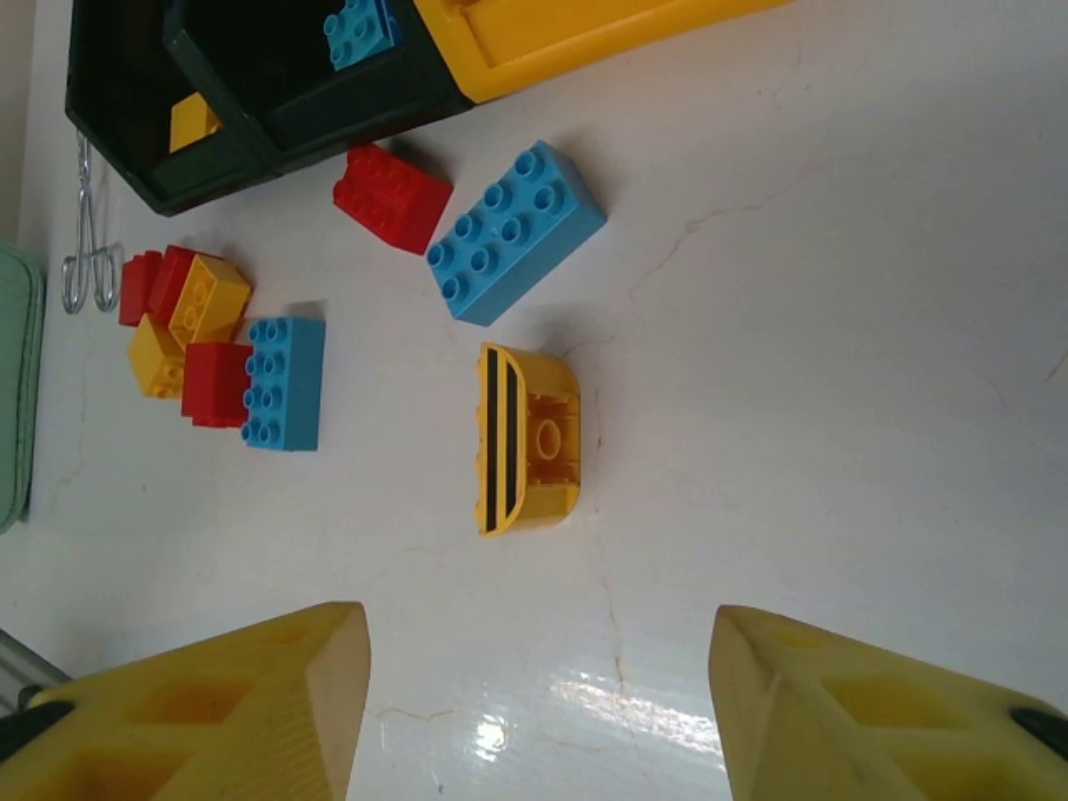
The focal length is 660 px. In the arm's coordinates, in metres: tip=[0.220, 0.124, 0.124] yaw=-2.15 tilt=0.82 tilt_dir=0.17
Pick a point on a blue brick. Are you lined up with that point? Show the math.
Blue brick: at (359, 27)
Going straight down, the gripper lands at: (777, 553)
Gap right in the image: about -0.161 m
Gap up in the image: about 0.212 m
Image right, in the arm's axes = (cos(yaw), sin(yaw)) = (cos(-2.15), sin(-2.15)) = (-0.547, -0.837)
Image up, in the arm's axes = (-sin(yaw), cos(yaw)) = (0.837, -0.547)
Move = gap right * image right + gap up * image up = -0.161 * (-0.547, -0.837) + 0.212 * (0.837, -0.547) = (0.266, 0.019) m
New position = tip + move = (0.220, 0.124) + (0.266, 0.019) = (0.486, 0.143) m
Length of the move = sqrt(0.266^2 + 0.019^2) = 0.267 m
Lined up (within 0.02 m)? 0.267 >= 0.02, so no
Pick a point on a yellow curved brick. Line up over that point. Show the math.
Yellow curved brick: at (531, 438)
Going straight down, the gripper lands at: (777, 553)
Gap right in the image: about -0.068 m
Gap up in the image: about 0.033 m
Image right, in the arm's axes = (cos(yaw), sin(yaw)) = (cos(-2.15), sin(-2.15)) = (-0.547, -0.837)
Image up, in the arm's axes = (-sin(yaw), cos(yaw)) = (0.837, -0.547)
Move = gap right * image right + gap up * image up = -0.068 * (-0.547, -0.837) + 0.033 * (0.837, -0.547) = (0.065, 0.039) m
New position = tip + move = (0.220, 0.124) + (0.065, 0.039) = (0.285, 0.163) m
Length of the move = sqrt(0.065^2 + 0.039^2) = 0.076 m
Lined up before the move (within 0.02 m)? 0.076 >= 0.02, so no
